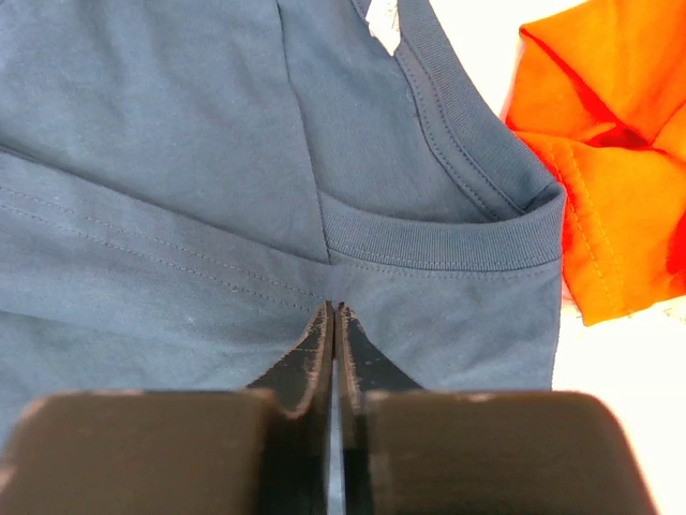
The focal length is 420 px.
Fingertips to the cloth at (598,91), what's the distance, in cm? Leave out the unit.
12.6
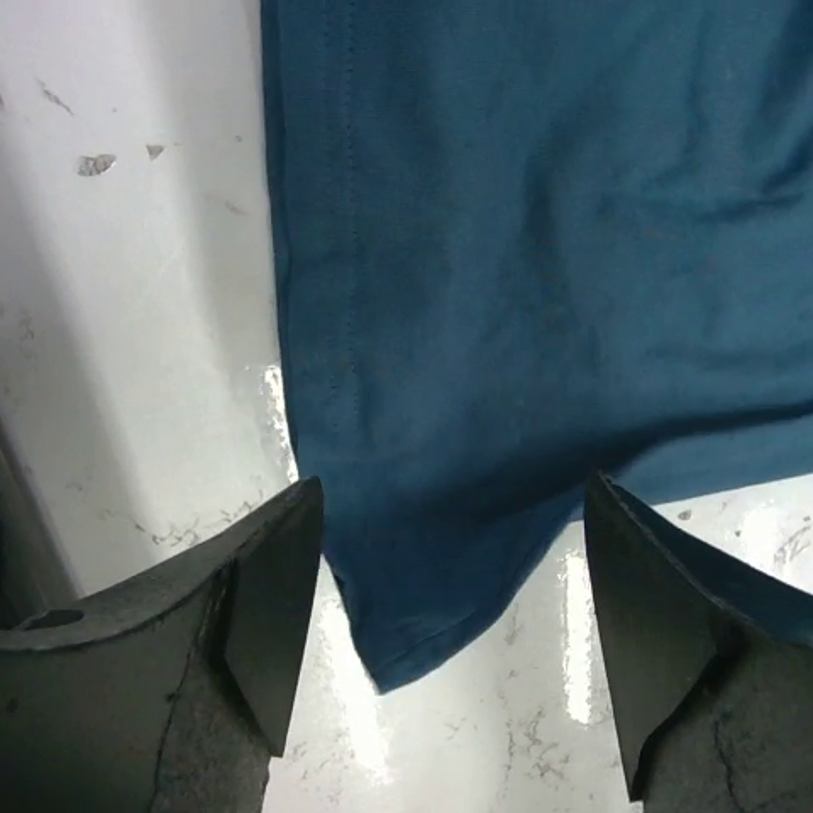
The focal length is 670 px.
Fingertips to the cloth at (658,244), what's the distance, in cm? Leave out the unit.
10.9
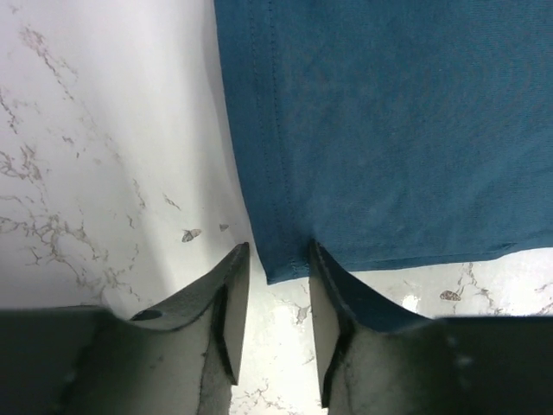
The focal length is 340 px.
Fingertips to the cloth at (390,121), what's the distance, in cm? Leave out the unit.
7.1
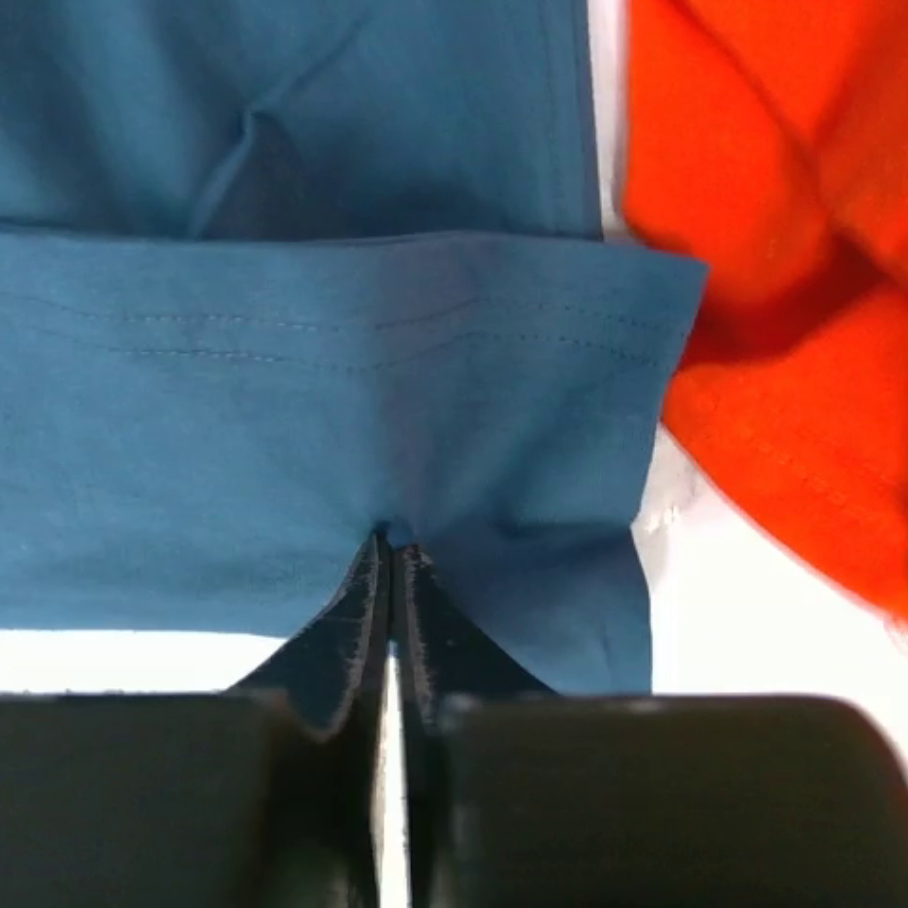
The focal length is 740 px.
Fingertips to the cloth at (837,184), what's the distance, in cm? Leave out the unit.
9.9
